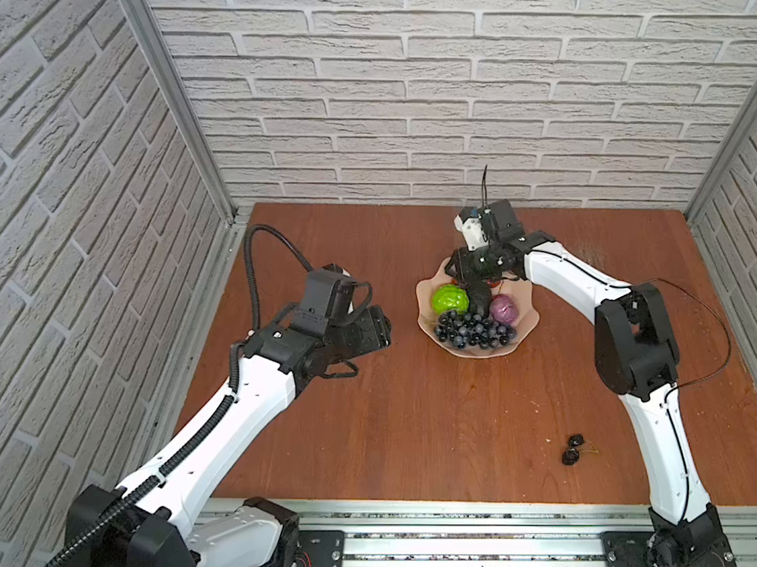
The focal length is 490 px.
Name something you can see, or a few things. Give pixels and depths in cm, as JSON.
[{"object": "dark grape bunch", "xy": [462, 330], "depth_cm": 91.7}, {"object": "dark cherry pair", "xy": [574, 441], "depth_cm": 85.7}]
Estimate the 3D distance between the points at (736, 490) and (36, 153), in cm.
119.8
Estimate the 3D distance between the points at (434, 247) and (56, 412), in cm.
76.0
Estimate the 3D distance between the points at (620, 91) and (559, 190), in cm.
28.7
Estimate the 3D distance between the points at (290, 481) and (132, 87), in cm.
75.9
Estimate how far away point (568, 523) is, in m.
0.805
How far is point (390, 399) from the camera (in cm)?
92.5
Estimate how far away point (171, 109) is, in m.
1.013
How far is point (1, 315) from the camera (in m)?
0.609
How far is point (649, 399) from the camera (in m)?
0.623
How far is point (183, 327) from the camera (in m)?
1.070
